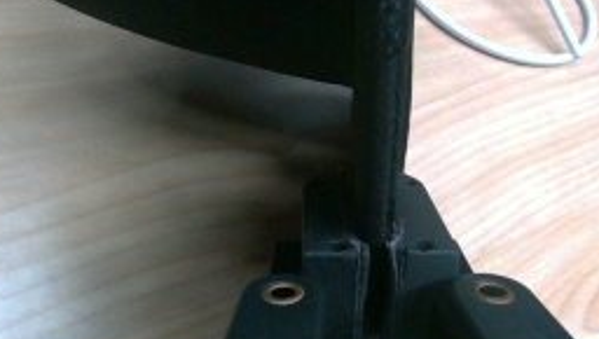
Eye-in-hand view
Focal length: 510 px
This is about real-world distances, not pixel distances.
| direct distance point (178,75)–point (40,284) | 101 millimetres |
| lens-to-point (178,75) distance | 219 millimetres |
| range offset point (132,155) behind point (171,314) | 30 millimetres |
